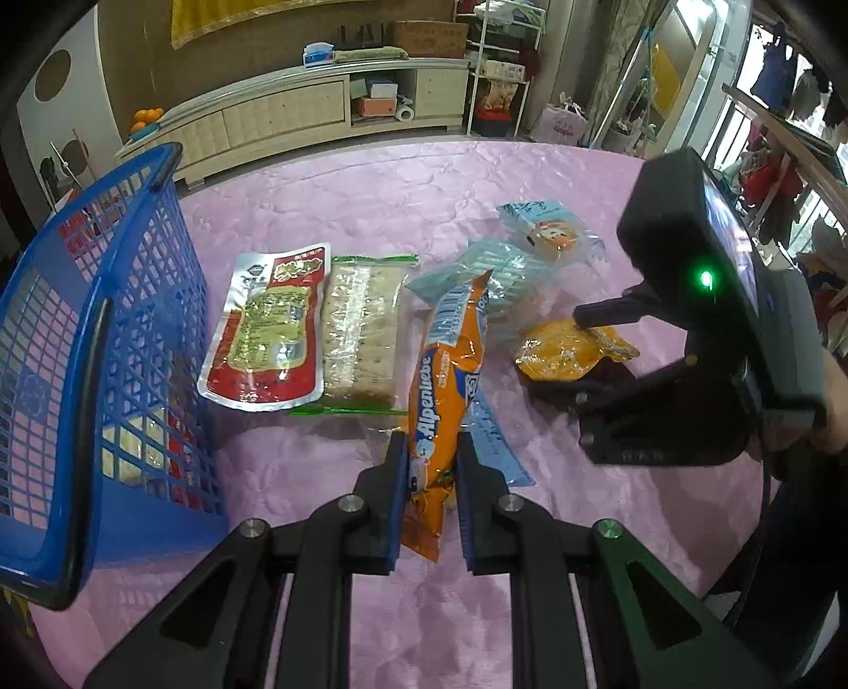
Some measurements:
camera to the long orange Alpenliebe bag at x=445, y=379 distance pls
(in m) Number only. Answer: 0.112
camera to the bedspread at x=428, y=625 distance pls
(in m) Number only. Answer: 0.124
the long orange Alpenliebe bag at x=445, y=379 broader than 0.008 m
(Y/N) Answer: Y.
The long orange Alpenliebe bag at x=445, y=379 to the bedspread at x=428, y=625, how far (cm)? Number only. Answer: 13.1
